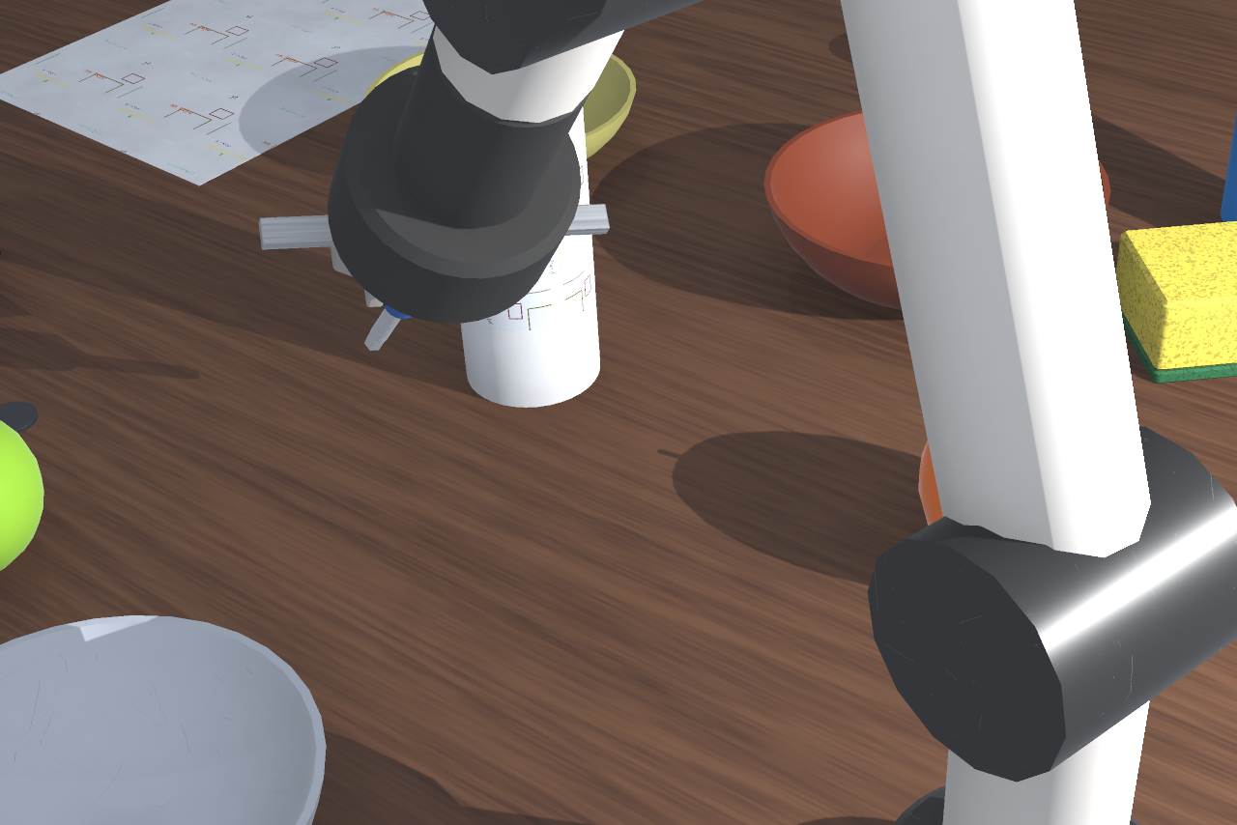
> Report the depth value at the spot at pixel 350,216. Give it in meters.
0.625m
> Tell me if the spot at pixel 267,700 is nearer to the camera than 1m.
yep
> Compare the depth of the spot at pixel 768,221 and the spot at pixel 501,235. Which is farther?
the spot at pixel 768,221
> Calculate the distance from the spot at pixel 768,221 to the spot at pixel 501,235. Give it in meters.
0.325m
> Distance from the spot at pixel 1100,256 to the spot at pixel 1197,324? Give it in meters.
0.374m
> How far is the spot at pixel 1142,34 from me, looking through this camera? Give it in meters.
1.078m
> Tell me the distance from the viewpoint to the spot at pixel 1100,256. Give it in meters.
0.430m
